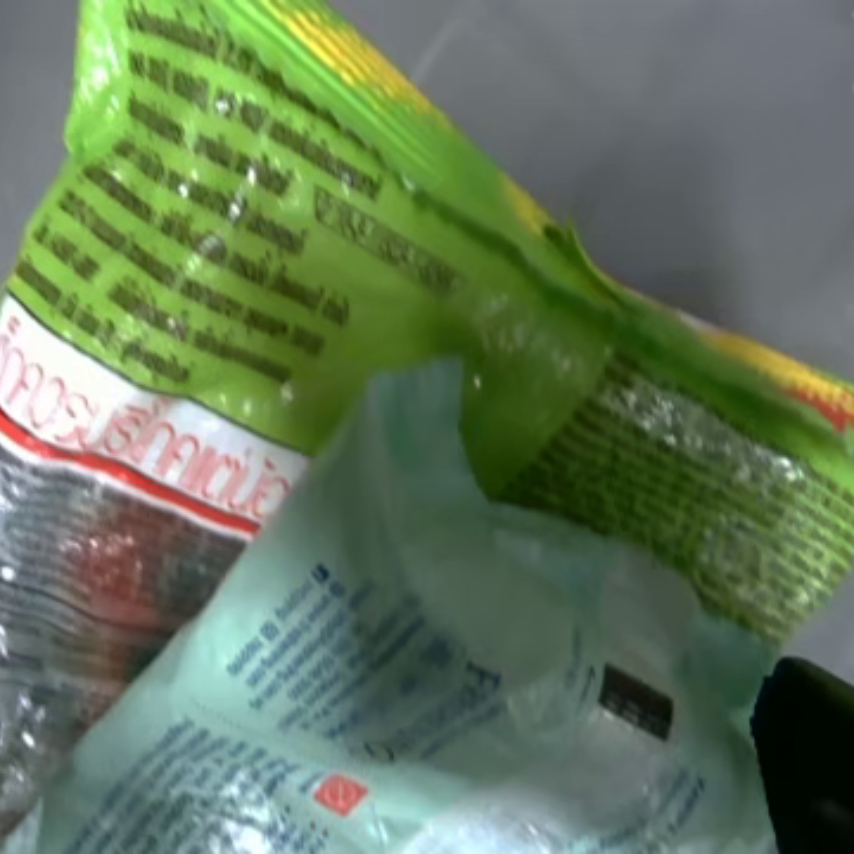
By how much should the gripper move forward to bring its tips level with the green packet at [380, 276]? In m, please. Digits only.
0.023
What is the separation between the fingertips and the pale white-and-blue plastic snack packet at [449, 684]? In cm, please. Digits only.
1.5
